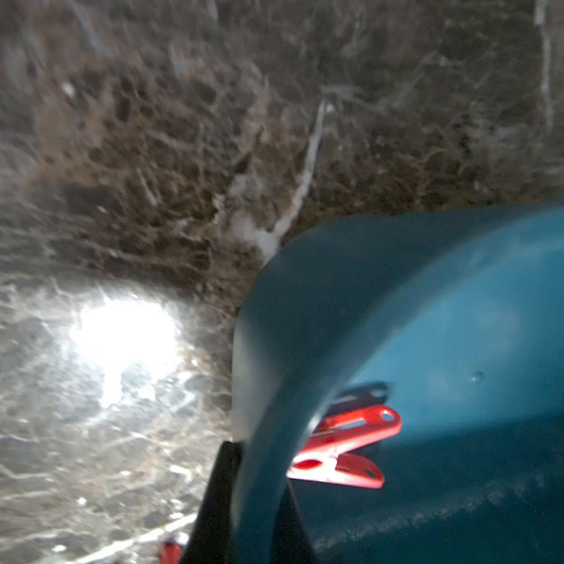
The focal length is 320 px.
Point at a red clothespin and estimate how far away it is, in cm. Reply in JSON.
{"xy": [322, 463], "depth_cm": 12.1}
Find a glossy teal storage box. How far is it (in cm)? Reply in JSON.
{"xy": [516, 318], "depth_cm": 13.5}
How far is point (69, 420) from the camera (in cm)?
12.2
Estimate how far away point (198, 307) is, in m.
0.118
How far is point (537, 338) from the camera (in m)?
0.141
